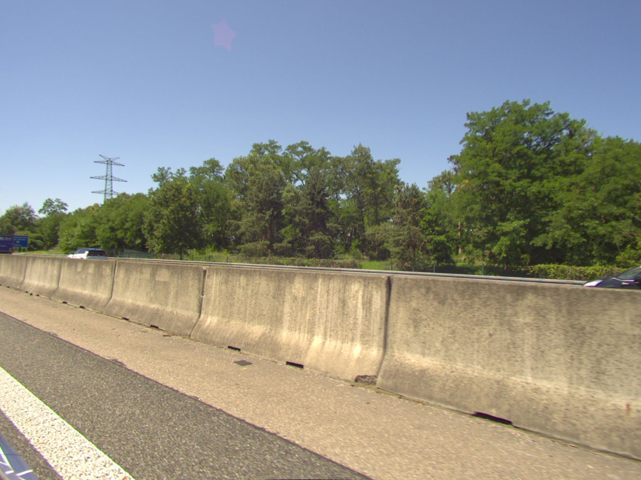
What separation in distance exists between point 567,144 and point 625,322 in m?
62.9

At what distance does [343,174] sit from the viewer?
245 ft

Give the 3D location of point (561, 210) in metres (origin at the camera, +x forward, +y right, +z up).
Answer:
(50.14, 29.65, 3.52)

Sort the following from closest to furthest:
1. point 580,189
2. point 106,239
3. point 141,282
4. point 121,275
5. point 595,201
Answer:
point 141,282 < point 121,275 < point 595,201 < point 580,189 < point 106,239

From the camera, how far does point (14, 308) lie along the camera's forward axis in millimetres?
9258

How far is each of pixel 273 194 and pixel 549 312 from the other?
59422 millimetres

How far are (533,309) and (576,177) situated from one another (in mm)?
57493

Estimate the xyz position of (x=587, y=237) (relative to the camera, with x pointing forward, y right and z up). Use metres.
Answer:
(49.72, 32.52, 0.33)

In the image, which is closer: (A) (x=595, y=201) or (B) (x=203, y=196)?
(A) (x=595, y=201)

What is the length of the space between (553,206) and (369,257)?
107 feet

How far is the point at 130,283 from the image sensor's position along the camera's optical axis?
8.23m

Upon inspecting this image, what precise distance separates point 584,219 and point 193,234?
55.2 m

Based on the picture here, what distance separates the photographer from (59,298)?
10397mm

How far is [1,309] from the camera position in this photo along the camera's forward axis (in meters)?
9.02

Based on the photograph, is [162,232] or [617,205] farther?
[162,232]

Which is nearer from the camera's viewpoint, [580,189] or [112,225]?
[580,189]

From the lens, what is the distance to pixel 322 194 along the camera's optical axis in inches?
2577

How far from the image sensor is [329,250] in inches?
2483

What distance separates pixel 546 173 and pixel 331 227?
30.7 metres

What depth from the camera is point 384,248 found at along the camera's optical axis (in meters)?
78.0

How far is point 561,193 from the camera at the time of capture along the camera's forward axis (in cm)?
5115

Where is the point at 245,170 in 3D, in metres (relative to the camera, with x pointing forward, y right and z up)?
(74.98, -14.21, 12.83)

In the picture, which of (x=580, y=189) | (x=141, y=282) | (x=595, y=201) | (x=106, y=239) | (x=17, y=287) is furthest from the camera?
(x=106, y=239)
